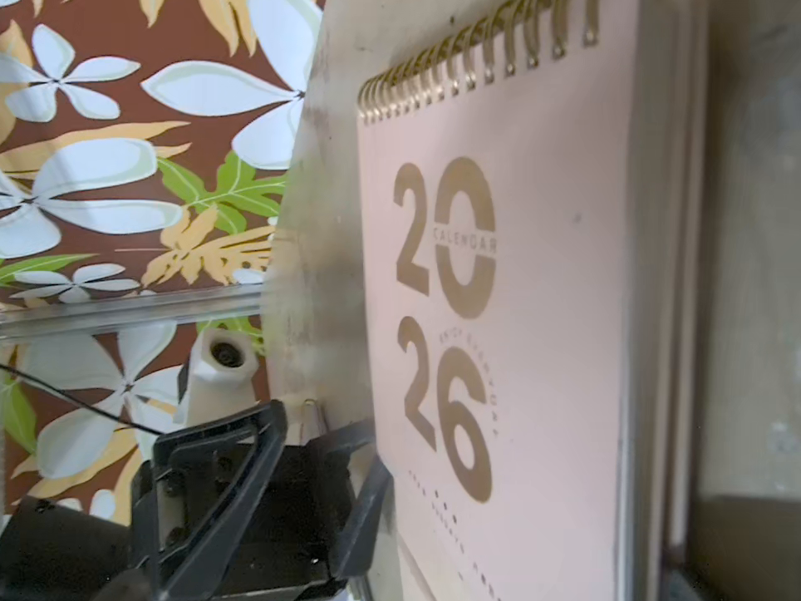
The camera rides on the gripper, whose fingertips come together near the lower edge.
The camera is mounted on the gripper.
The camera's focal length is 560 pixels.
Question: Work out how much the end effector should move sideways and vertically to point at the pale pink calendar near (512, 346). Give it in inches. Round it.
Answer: Right: 1 inch, up: 1 inch

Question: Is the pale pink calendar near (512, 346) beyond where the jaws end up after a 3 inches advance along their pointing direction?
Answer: No

